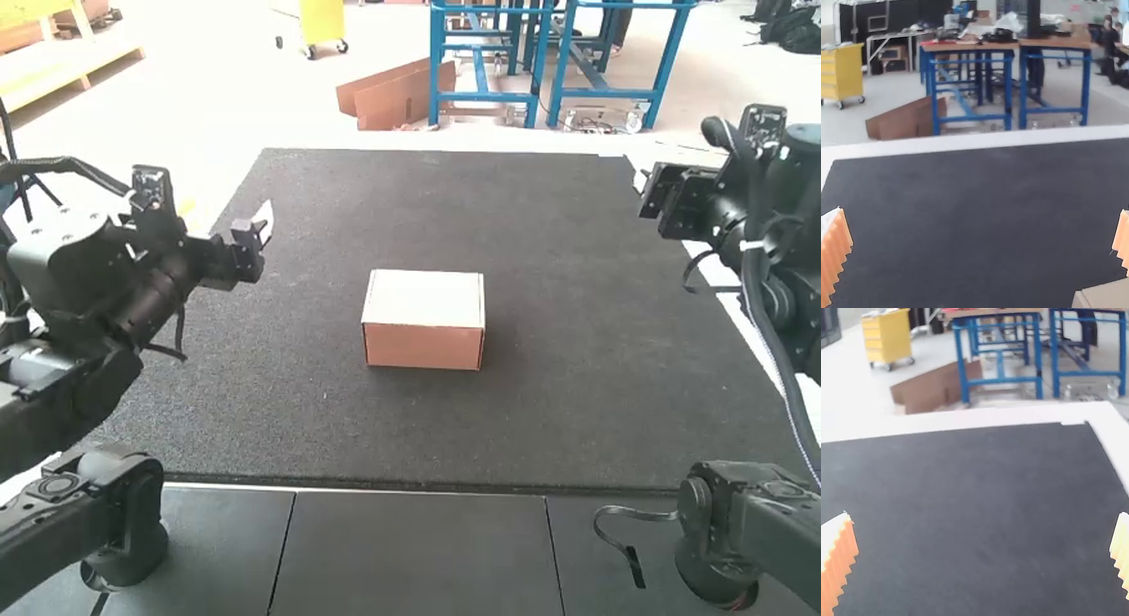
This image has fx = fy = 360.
The box located at 1101,296 lies at roughly thirty-two centimetres from the camera.
The spot at pixel 900,27 lies at roughly six hundred sixty-five centimetres from the camera.
The spot at pixel 1127,101 lies at roughly four hundred eighty-five centimetres from the camera.
